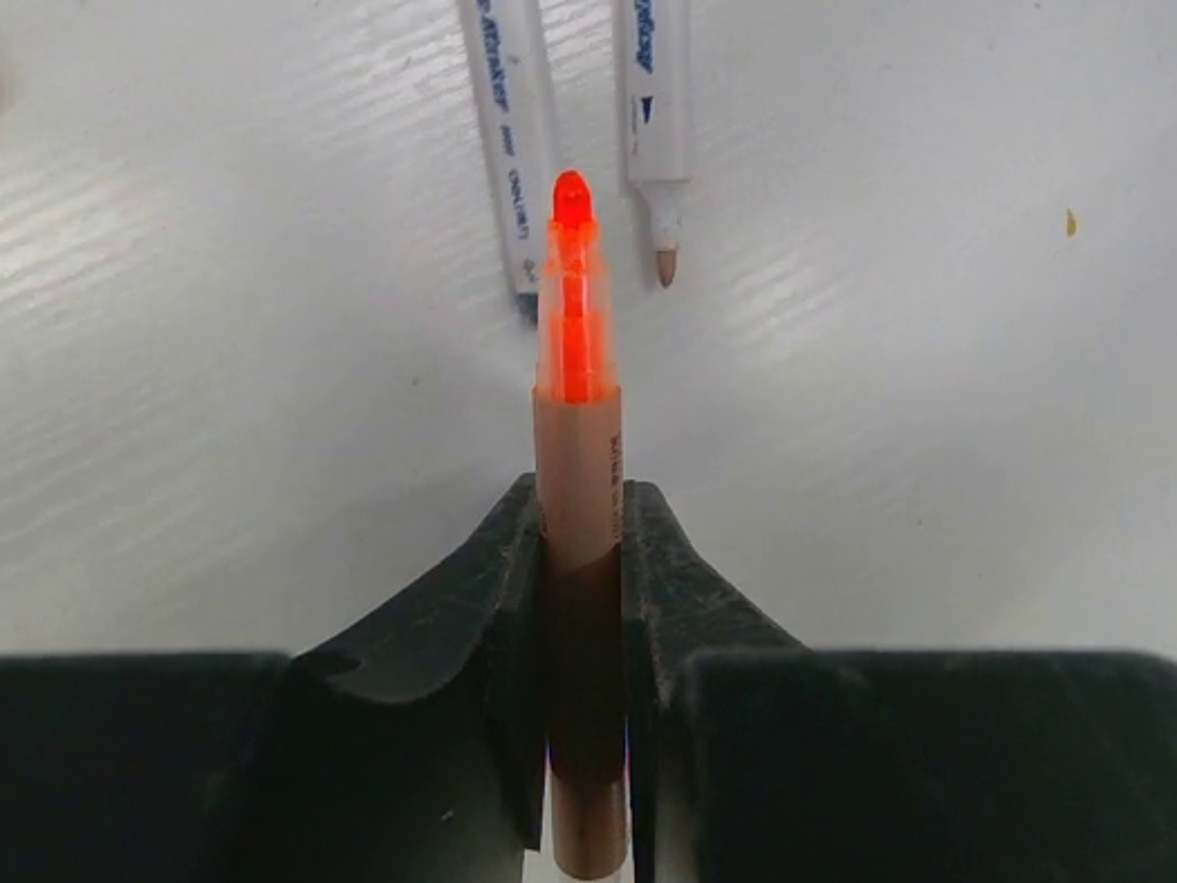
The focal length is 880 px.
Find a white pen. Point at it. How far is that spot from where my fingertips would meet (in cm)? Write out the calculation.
Where the fingertips would meet: pixel (590, 493), depth ≈ 14.9 cm
White pen: pixel (646, 88), depth ≈ 16.9 cm
Forward = object depth - fingertip depth = 16.9 - 14.9 = 2.0 cm
Right of the fingertips ≈ 1.0 cm
Down from the fingertips ≈ -7.6 cm
Total distance = √(forward² + right² + down²) = √(2.0² + 1.0² + (-7.6)²) = 7.9 cm
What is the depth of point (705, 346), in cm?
18.5
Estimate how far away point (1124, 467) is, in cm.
23.7
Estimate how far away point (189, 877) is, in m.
0.032
